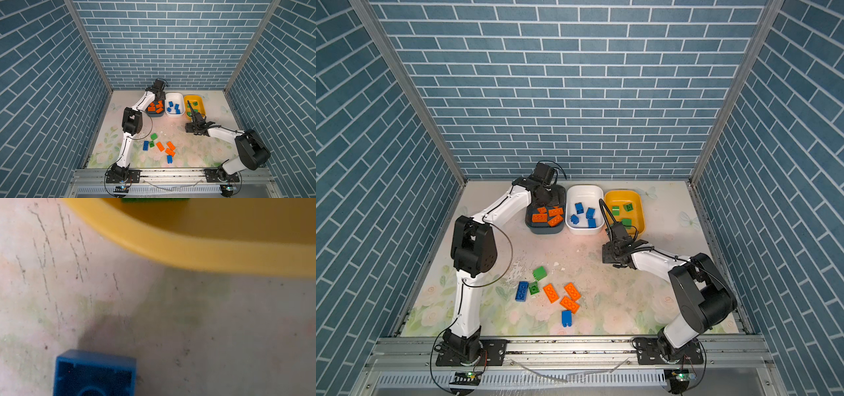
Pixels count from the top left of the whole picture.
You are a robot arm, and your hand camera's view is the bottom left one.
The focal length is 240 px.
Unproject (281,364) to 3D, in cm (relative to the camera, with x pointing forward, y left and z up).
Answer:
(12.1, -5.2, -2.8)

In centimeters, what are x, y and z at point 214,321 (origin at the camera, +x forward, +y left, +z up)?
(12.0, -2.4, -1.0)

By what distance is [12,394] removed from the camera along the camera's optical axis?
0.364 feet

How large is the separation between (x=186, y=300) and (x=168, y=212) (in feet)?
0.128

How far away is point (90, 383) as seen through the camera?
3.82 inches

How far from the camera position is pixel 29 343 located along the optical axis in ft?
0.370

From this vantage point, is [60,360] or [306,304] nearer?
[60,360]

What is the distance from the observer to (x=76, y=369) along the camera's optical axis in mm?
98

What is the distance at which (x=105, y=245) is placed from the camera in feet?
0.385

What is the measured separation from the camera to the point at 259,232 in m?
0.120

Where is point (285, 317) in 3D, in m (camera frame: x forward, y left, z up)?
(0.122, -0.054, -0.008)

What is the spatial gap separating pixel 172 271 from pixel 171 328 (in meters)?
0.025

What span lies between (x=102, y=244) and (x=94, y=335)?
42 millimetres

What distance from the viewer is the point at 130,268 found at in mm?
118

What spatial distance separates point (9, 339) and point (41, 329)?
0.018m

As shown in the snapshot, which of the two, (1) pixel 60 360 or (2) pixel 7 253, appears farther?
(2) pixel 7 253

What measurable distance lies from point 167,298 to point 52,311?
5.7 centimetres

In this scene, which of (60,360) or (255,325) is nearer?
(60,360)

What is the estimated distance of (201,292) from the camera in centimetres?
12.0

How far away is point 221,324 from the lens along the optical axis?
4.73 inches
